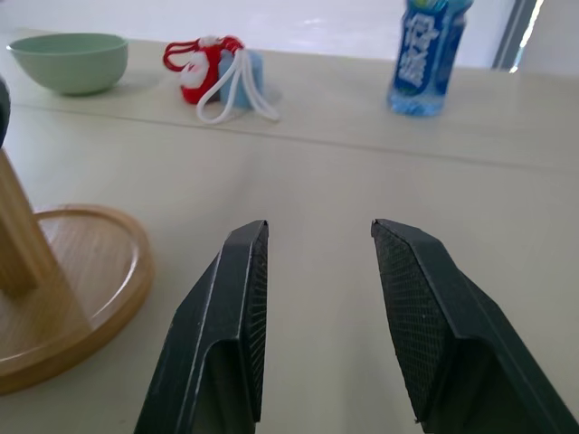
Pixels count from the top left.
<question>Report the depth difference of pixel (102, 80) with respect to pixel (340, 372).</question>
<answer>282 millimeters, approximately.</answer>
<question>Report the depth difference of pixel (39, 89) with respect to pixel (132, 255).</question>
<answer>247 millimeters, approximately.</answer>
<question>Report the depth difference of pixel (242, 74) with respect to pixel (455, 268).</question>
<answer>304 millimeters, approximately.</answer>
<question>Depth to pixel (30, 330), please.</question>
<answer>Close to 155 millimeters.</answer>
